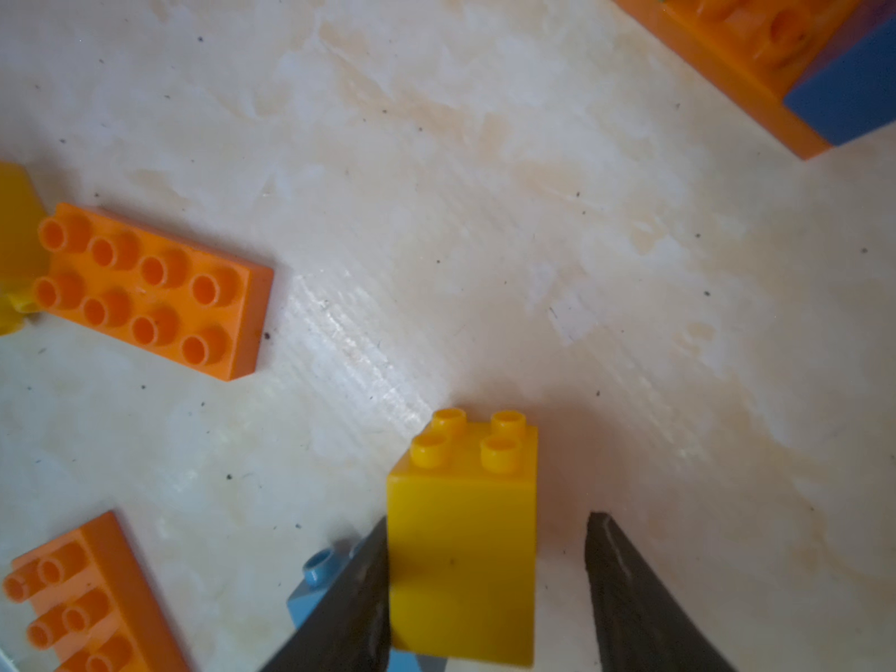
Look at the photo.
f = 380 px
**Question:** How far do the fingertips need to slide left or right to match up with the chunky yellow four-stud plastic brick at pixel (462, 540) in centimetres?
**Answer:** 0.6 centimeters to the left, more or less.

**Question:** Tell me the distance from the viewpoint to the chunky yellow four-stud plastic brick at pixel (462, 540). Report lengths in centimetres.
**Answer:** Around 7.8 centimeters.

